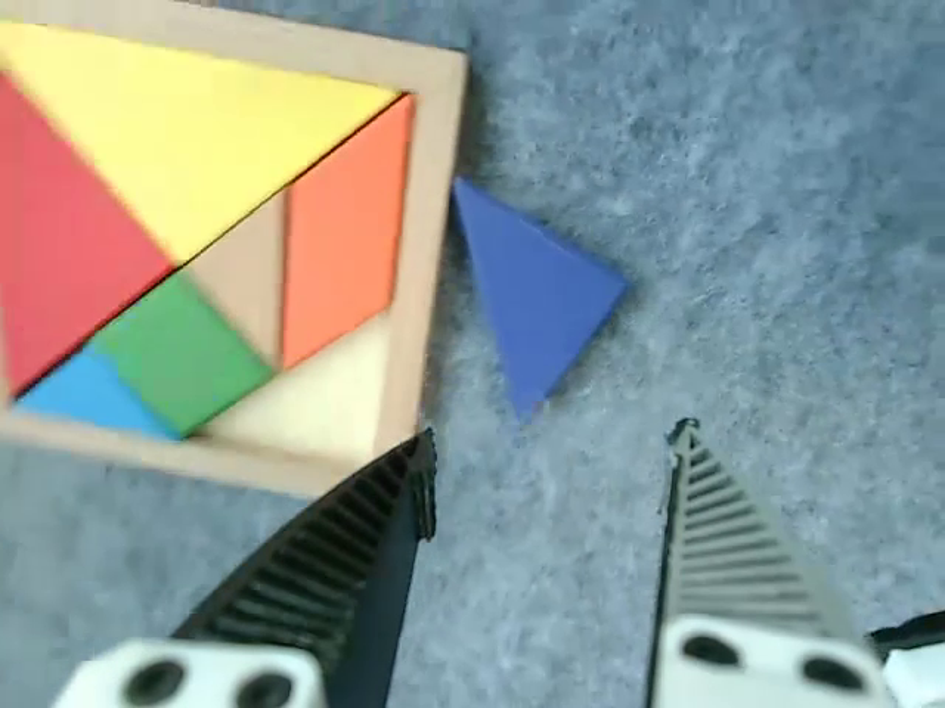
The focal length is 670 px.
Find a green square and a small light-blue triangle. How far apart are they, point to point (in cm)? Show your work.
Green square: pixel (179, 354), depth ≈ 17.1 cm
Small light-blue triangle: pixel (83, 391), depth ≈ 17.9 cm
Difference in the image plane ≈ 3.1 cm
Depth difference = 17.9 - 17.1 = 0.8 cm
Distance = sqrt(difference in the image plane^2 + depth difference^2) = sqrt(3.1^2 + 0.8^2) = 3.2 cm
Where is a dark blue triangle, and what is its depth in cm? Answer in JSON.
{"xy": [550, 295], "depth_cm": 15.5}
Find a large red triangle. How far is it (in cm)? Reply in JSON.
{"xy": [77, 258], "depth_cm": 16.3}
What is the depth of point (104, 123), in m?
0.149
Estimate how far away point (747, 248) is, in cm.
15.6
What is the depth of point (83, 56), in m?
0.144
